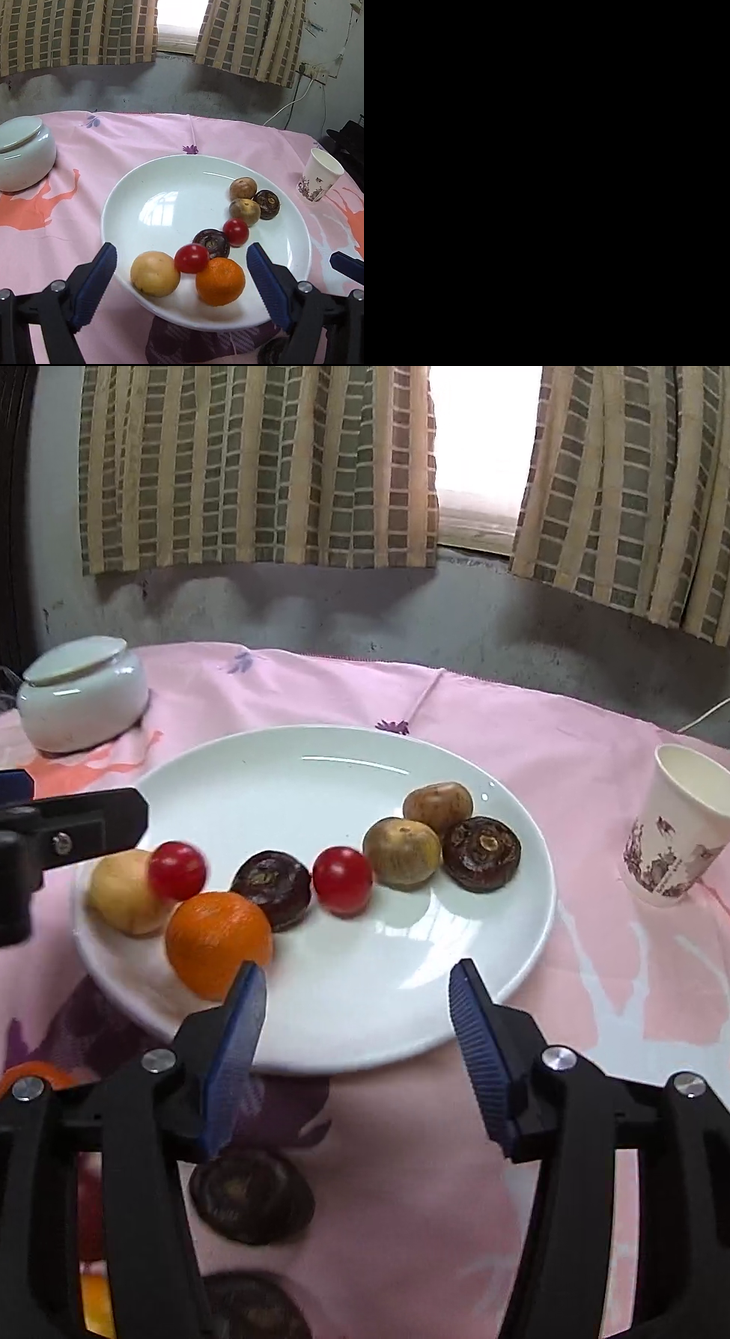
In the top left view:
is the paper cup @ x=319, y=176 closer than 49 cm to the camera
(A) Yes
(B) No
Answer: A
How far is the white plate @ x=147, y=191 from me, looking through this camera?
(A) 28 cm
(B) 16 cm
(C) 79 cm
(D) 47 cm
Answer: A
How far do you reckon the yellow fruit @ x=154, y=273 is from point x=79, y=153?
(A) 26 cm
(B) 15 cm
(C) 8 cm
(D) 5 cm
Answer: A
